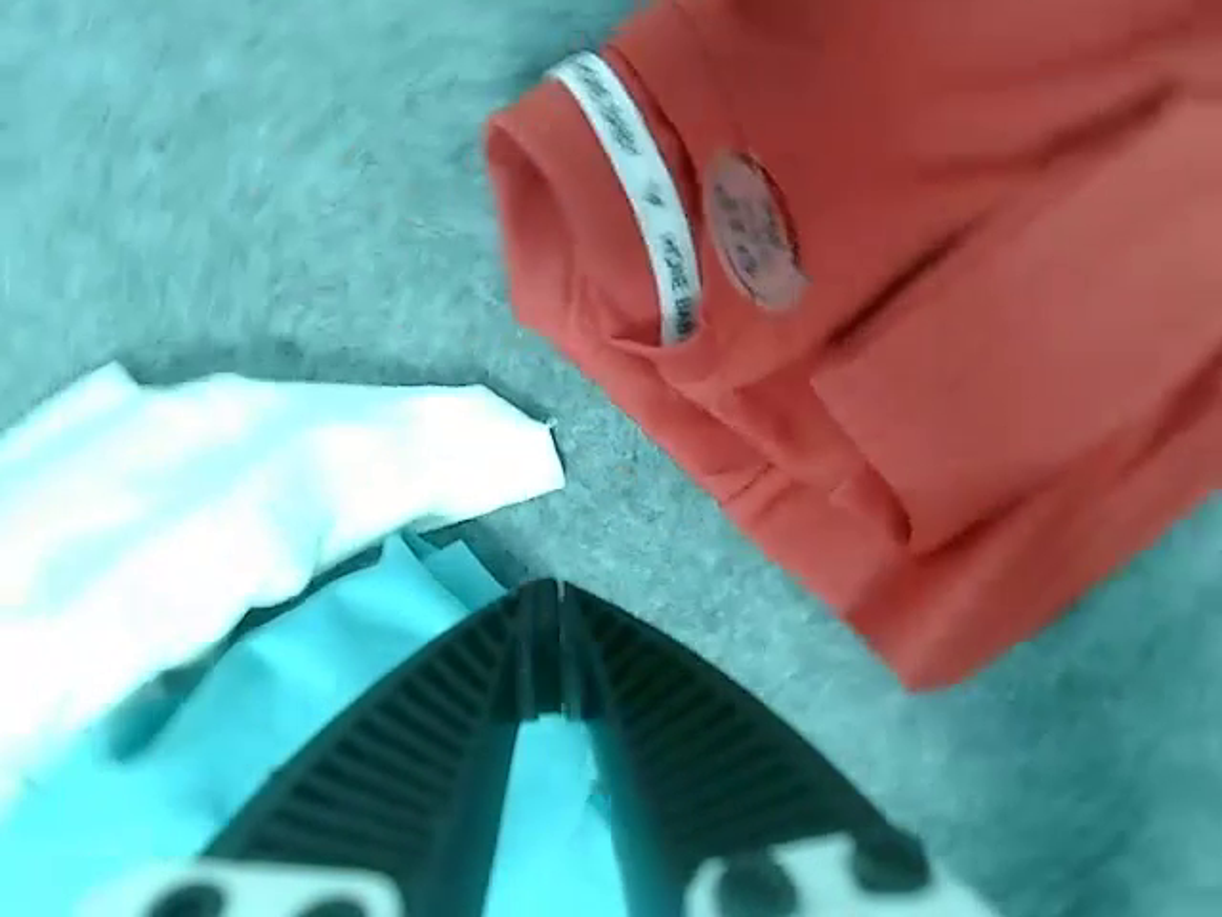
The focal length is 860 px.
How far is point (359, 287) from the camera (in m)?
0.237
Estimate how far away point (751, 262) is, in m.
0.201
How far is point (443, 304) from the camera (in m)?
0.234
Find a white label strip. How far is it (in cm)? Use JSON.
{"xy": [617, 123], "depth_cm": 19.1}
